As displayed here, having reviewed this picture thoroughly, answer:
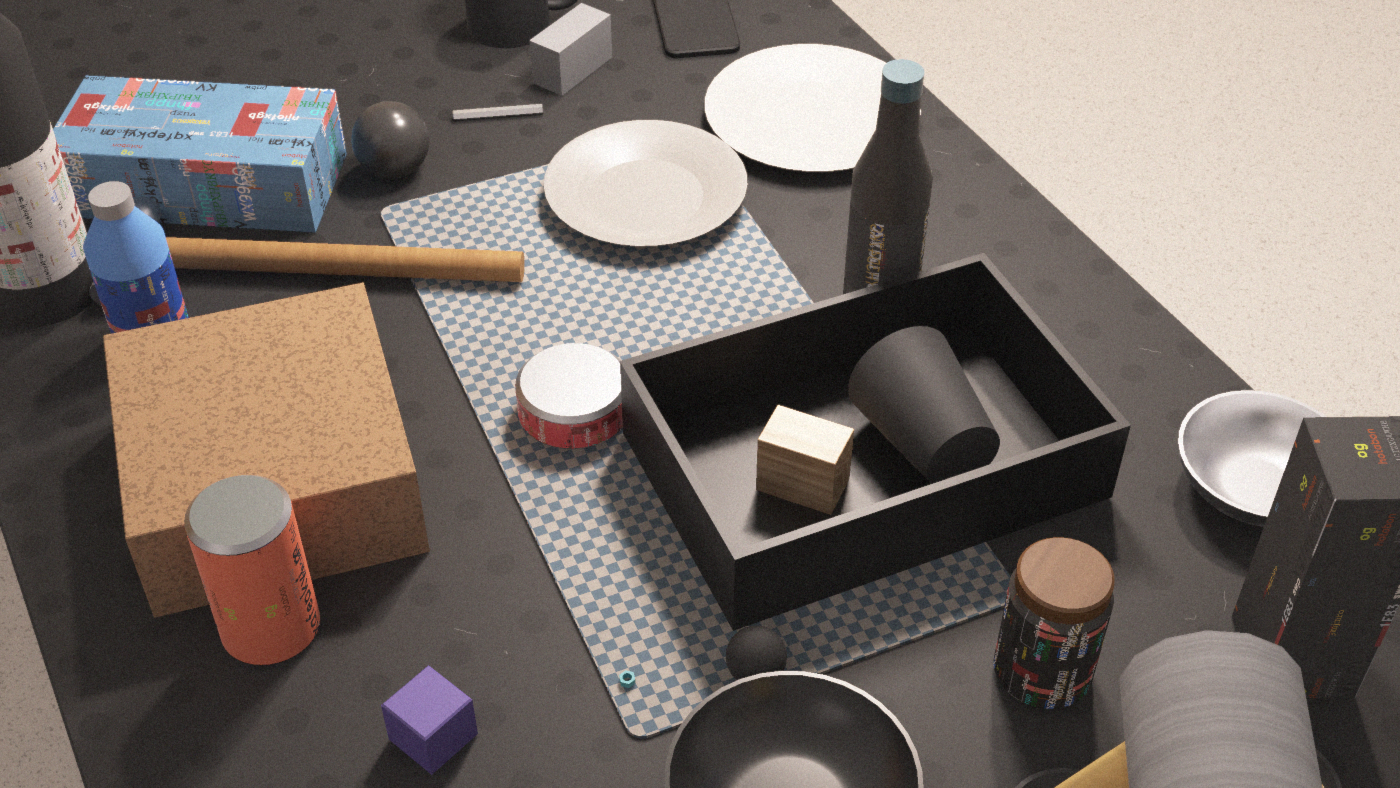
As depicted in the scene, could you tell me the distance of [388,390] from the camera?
1192 mm

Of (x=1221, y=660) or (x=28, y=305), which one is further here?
(x=28, y=305)

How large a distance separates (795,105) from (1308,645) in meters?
0.716

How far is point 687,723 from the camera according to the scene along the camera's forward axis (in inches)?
41.61

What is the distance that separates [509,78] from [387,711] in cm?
73.6

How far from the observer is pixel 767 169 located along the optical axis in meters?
1.506

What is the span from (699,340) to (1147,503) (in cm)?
34.4

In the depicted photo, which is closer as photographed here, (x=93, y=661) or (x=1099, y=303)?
(x=93, y=661)

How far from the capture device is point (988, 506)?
117.2 centimetres

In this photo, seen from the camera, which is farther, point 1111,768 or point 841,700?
point 841,700

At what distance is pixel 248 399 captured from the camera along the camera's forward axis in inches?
46.66

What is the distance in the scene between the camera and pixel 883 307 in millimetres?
1290

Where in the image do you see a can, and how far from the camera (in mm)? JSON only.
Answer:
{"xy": [253, 568], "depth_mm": 1056}

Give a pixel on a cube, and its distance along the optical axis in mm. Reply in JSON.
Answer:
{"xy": [430, 719], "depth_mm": 1051}

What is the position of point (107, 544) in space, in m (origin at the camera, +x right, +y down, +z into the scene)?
(-0.417, 0.106, 1.201)

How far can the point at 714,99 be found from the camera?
1553 mm

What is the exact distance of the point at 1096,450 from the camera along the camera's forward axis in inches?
46.47

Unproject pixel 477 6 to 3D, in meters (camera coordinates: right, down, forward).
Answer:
(-0.211, -0.367, 1.615)

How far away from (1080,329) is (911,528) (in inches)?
11.79
